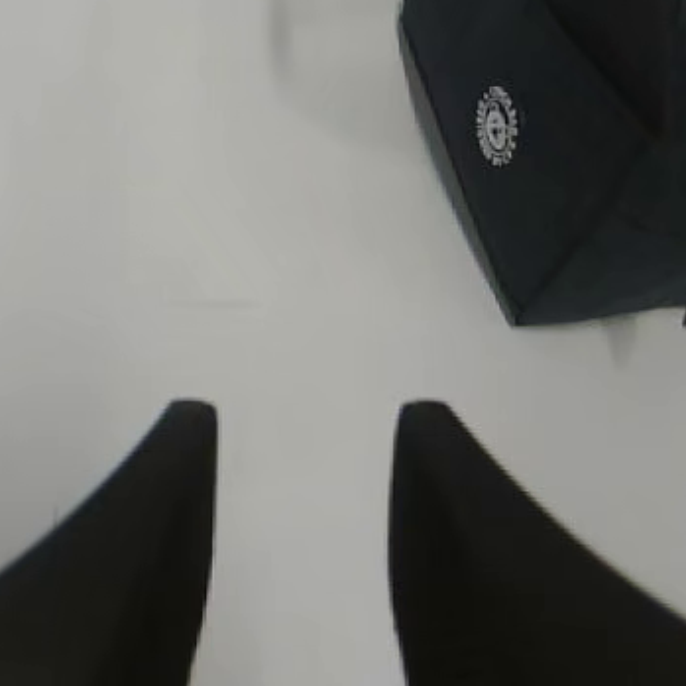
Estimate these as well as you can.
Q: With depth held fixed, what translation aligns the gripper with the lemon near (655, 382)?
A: No lemon in this image
